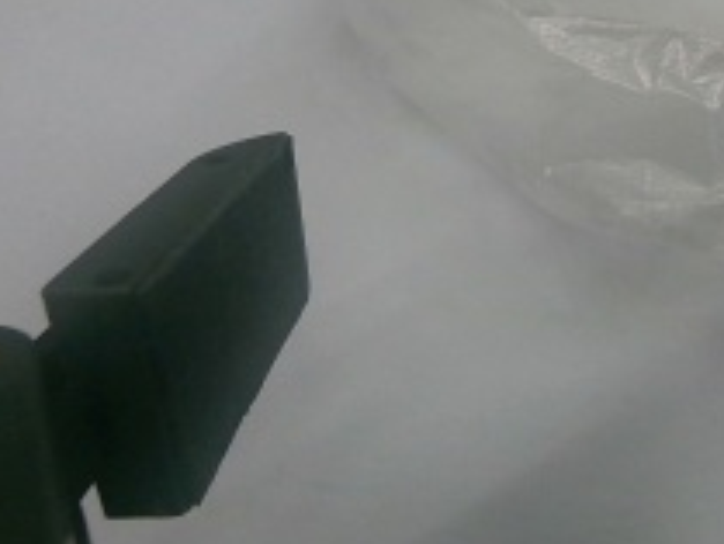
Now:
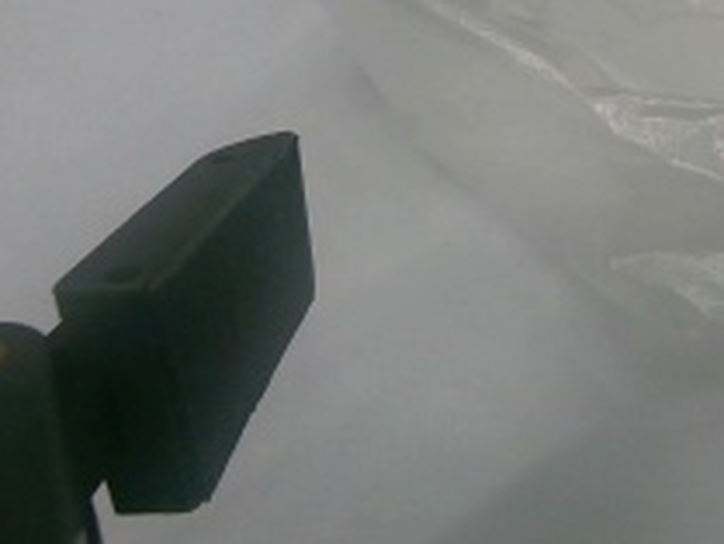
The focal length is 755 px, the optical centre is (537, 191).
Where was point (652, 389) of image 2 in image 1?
[590, 299]
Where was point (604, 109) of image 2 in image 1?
[542, 28]
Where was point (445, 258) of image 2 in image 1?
[410, 183]
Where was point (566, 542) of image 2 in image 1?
[499, 422]
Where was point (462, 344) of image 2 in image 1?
[419, 257]
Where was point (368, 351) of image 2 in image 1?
[334, 261]
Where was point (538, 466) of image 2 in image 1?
[480, 359]
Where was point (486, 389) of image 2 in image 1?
[438, 295]
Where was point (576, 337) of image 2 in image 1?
[524, 253]
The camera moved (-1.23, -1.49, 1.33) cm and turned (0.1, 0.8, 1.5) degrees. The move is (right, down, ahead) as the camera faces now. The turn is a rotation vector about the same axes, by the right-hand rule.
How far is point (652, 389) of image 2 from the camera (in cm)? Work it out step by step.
In image 1: (590, 299)
Lens distortion: small
Without the rotation = (590, 299) rotated by (-0.1, -0.8, -1.5) degrees = (582, 299)
Parallax in y = 299 - 389 = -90 px
Pixels from centre = 299 - 191 = 108 px
Depth = (focal length * move down - pixels from centre * move ahead) / parallax = (755 * (-1.49) - 108 * 1.33) / (-90) = (-1124.95 - 143.64) / (-90) = -1268.59 / (-90) = 14.1 cm
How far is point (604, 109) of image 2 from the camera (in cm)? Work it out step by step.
In image 1: (542, 28)
Lens distortion: small
Without the rotation = (542, 28) rotated by (-0.1, -0.8, -1.5) degrees = (527, 29)
Parallax in y = 29 - 109 = -80 px
Pixels from centre = 29 - 191 = -162 px
Depth = (focal length * move down - pixels from centre * move ahead) / parallax = (755 * (-1.49) - (-162) * 1.33) / (-80) = (-1124.95 - (-215.46)) / (-80) = -909.49 / (-80) = 11.4 cm
